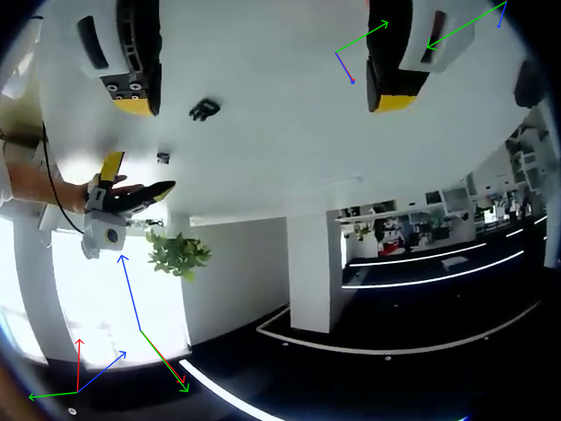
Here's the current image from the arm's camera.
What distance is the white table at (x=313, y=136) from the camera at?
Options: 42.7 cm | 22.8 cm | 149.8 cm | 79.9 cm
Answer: 22.8 cm
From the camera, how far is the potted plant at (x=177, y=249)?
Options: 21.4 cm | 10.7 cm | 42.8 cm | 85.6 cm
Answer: 85.6 cm
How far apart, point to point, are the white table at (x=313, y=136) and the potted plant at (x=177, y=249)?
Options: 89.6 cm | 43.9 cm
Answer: 89.6 cm
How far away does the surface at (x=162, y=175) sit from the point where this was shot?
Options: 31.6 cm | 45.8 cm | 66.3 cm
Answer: 31.6 cm
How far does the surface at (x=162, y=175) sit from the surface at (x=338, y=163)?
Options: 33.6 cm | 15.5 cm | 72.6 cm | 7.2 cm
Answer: 33.6 cm
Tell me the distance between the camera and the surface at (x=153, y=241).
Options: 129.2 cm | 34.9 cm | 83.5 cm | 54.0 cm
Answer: 83.5 cm
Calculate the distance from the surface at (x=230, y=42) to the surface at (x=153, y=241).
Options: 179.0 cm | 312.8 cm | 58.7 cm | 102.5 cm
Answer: 102.5 cm
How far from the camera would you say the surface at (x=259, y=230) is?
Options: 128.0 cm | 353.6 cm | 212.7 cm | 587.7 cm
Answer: 353.6 cm
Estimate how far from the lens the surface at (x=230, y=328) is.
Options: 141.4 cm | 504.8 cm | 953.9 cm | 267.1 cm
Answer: 267.1 cm
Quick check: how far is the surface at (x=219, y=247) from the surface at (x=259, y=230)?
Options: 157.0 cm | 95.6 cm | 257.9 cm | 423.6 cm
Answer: 95.6 cm
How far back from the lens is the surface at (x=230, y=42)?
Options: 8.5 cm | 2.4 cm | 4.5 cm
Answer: 8.5 cm
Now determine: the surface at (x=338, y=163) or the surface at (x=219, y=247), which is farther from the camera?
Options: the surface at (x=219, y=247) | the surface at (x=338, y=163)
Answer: the surface at (x=219, y=247)
